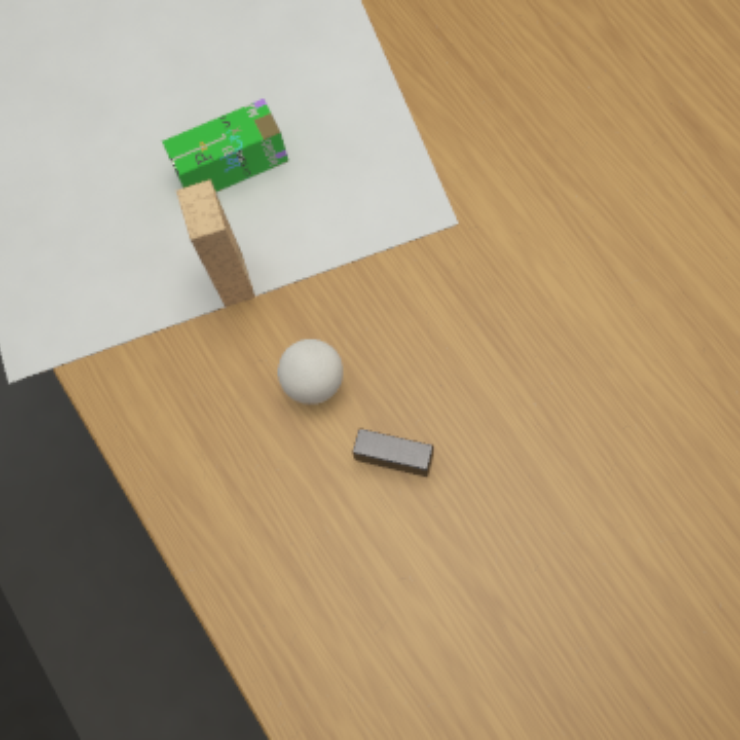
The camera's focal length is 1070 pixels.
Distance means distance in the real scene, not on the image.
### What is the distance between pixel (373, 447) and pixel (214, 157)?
10.5 in

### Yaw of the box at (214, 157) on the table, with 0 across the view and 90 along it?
25°

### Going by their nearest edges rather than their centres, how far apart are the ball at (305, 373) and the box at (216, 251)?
2.5 in

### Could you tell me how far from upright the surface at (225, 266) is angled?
0°

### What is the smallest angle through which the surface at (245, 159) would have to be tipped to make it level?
89°

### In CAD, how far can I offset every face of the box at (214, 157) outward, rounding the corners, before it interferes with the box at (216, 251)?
2.3 in

